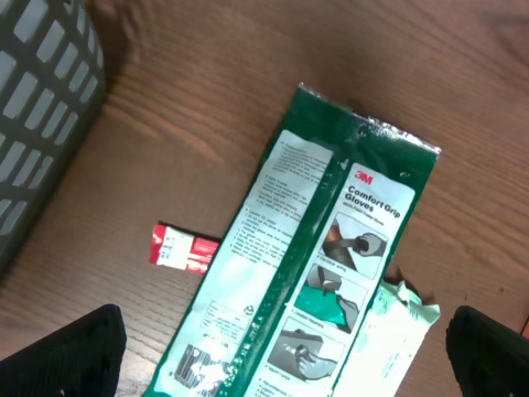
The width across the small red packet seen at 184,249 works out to 0.03 metres.
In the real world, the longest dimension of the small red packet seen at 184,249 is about 0.05 metres.
